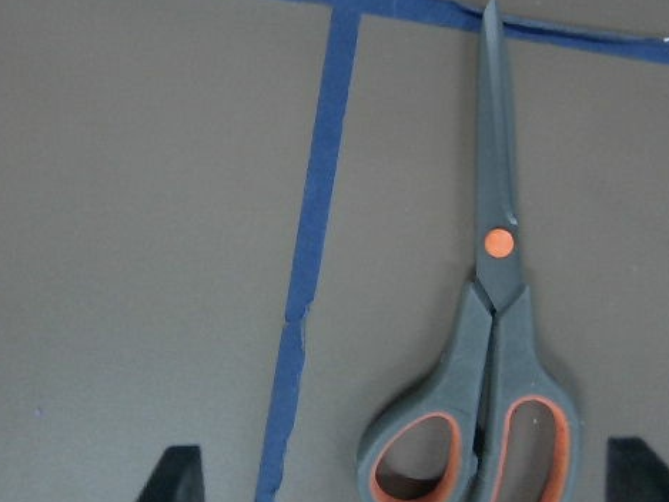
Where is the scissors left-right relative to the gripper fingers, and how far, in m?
Right by 0.037 meters.

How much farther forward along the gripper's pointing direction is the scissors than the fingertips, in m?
0.078 meters.

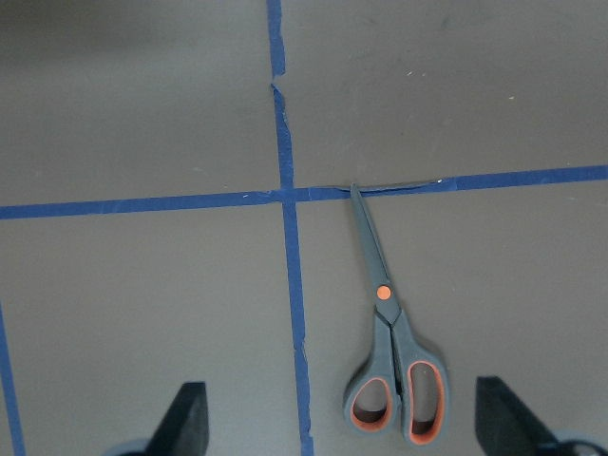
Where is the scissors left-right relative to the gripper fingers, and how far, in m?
Right by 0.053 meters.

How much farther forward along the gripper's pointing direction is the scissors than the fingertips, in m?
0.157 meters.

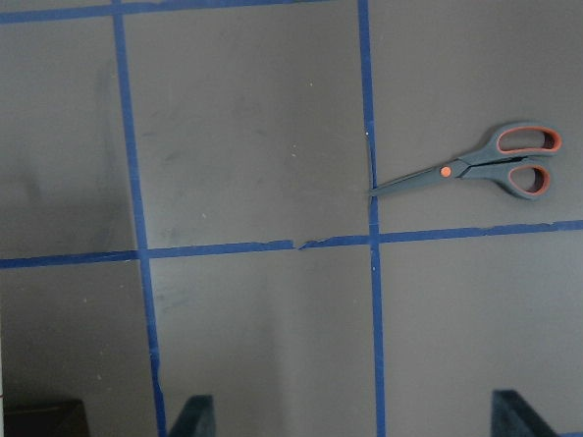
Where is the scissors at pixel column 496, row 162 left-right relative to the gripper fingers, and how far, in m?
Right by 0.169 meters.

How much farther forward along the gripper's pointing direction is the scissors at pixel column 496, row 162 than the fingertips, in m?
0.318 meters.

